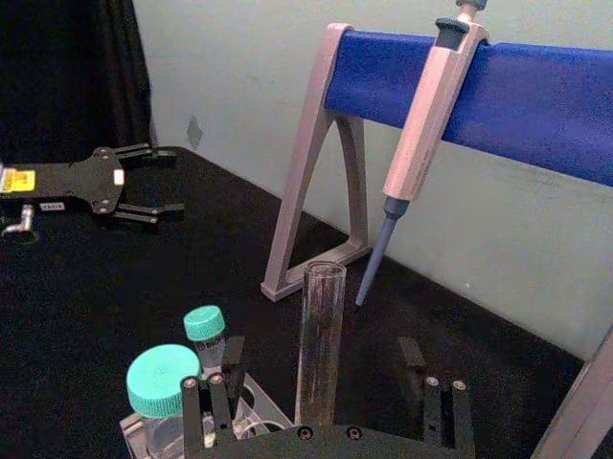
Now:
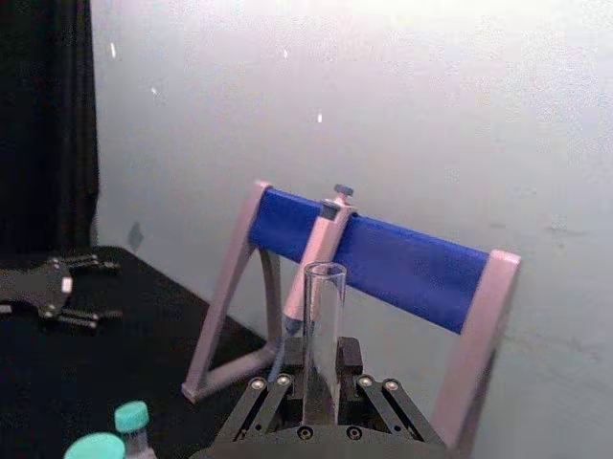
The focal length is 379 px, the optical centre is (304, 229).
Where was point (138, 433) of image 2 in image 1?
[214, 343]
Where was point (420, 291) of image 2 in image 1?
[606, 142]
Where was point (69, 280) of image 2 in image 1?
[121, 172]
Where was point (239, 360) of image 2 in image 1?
[321, 256]
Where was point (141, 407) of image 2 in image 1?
[215, 313]
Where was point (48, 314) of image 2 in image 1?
[103, 209]
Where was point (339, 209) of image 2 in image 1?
[466, 30]
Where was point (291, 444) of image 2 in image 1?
on the gripper
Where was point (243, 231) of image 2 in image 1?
[318, 96]
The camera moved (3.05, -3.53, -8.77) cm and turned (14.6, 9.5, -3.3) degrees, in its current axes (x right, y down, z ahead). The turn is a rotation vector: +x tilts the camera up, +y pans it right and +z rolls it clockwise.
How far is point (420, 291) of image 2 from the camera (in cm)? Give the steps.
Match in image 1: (606, 142)
Lens distortion: small
Corrected for the turn = (606, 142) rotated by (-14.6, -9.5, 3.3) degrees = (511, 258)
Shift in x = 511 - 420 = 91 px
Pixels from centre = 511 - 304 = 207 px
Depth = (focal length * move right - pixels from centre * move ahead) / shift = (379 * 3.05 - 207 * (-8.77)) / 91 = (1155.95 - (-1815.39)) / 91 = 2971.34 / 91 = 32.7 cm
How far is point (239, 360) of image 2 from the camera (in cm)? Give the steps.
Match in image 1: (321, 256)
Lens distortion: small
Corrected for the turn = (321, 256) rotated by (-14.6, -9.5, 3.3) degrees = (252, 357)
Shift in x = 252 - 239 = 13 px
Pixels from centre = 252 - 304 = -52 px
Depth = (focal length * move right - pixels from centre * move ahead) / shift = (379 * 3.05 - (-52) * (-8.77)) / 13 = (1155.95 - 456.04) / 13 = 699.91 / 13 = 53.8 cm
